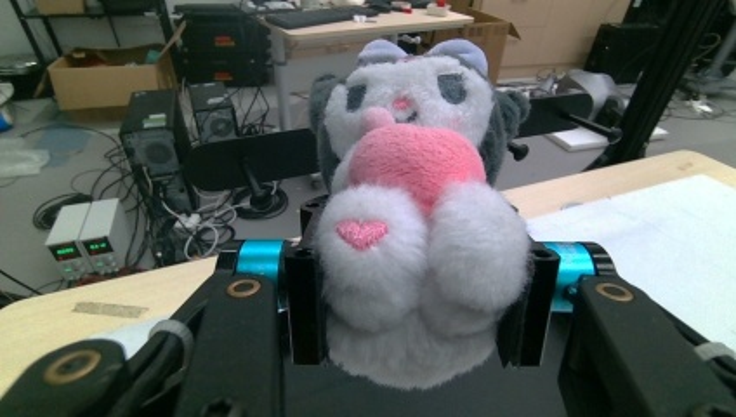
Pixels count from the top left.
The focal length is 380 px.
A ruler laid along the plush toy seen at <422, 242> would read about 77mm.
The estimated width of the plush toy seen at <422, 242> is 38mm.
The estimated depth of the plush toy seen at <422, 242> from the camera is 70mm.
